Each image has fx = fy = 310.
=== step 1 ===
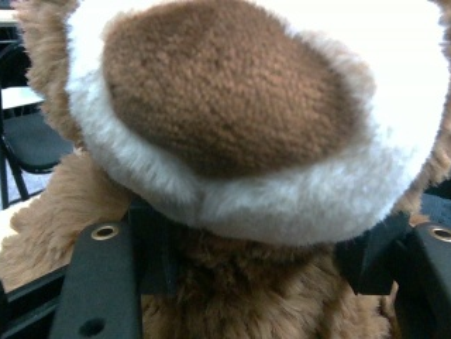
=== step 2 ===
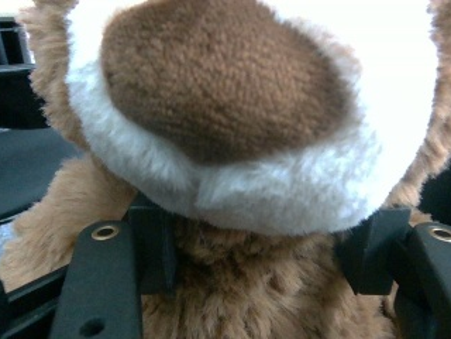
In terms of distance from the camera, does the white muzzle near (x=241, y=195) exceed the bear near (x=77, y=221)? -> no
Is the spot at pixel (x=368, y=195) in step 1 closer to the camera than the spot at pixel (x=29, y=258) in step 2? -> yes
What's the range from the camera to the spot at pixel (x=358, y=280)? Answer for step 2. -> 3.2 in
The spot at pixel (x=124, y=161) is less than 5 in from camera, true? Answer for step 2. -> yes
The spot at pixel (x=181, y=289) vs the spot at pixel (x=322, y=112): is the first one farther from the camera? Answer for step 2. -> yes
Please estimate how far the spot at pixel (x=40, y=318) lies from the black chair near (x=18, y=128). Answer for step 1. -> 46.4 in
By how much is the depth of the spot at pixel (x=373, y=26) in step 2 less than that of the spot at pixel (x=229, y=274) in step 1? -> 1.2 in
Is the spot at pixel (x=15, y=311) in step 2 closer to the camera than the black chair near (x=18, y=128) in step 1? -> yes
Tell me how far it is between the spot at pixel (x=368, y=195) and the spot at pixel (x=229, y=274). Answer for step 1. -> 1.7 in
